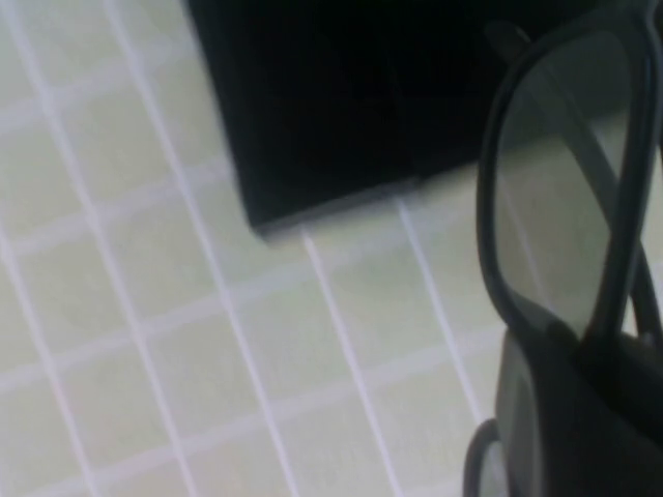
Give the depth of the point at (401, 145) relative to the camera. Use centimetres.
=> ~22.1 cm
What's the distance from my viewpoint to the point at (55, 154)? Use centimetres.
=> ~26.6 cm
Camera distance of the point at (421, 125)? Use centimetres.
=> ~22.4 cm
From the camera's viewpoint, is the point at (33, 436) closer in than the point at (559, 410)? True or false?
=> false
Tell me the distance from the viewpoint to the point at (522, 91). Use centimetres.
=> ~23.6 cm
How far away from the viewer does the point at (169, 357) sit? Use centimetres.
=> ~26.5 cm
